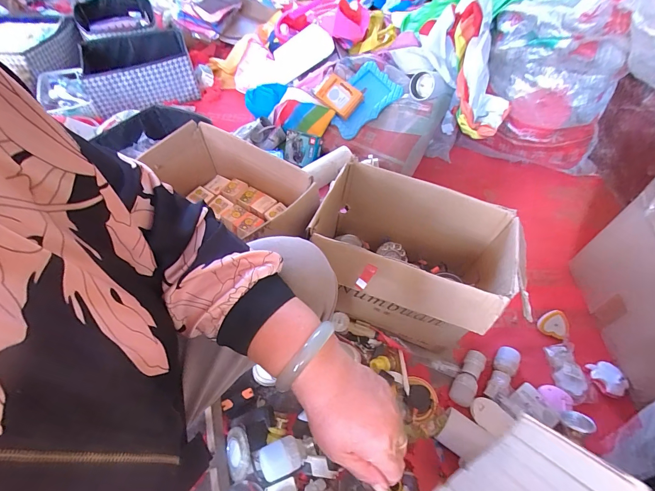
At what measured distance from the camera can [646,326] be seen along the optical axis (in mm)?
705

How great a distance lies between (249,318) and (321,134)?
919 mm

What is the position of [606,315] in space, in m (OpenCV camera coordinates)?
(0.696, 0.174, 0.813)

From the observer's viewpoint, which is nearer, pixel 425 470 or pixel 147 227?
pixel 147 227

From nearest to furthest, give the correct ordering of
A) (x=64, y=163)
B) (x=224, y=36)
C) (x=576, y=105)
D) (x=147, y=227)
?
(x=64, y=163) → (x=147, y=227) → (x=576, y=105) → (x=224, y=36)

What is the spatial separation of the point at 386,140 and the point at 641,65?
0.64 metres

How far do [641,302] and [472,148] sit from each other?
2.230 feet

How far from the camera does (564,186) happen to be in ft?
3.63

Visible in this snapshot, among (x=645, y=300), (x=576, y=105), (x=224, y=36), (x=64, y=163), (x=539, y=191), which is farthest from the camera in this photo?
(x=224, y=36)

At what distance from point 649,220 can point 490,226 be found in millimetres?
316

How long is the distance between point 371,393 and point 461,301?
0.34m

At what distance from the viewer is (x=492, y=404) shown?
2.310ft

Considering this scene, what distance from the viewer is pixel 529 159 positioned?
1.11 m

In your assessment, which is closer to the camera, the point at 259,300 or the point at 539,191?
the point at 259,300

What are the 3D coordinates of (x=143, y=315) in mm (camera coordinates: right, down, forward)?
(-143, 55, 255)

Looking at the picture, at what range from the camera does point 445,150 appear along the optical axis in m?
1.20

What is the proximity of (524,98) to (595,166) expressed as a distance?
1.639 ft

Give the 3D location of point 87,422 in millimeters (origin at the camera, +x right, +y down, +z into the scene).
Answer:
(-135, 99, 184)

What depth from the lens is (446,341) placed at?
0.73m

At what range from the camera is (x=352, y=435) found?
0.854 ft

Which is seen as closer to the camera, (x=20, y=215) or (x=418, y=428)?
(x=20, y=215)

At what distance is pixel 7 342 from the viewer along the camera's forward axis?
0.16 metres

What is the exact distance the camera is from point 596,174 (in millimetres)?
1183
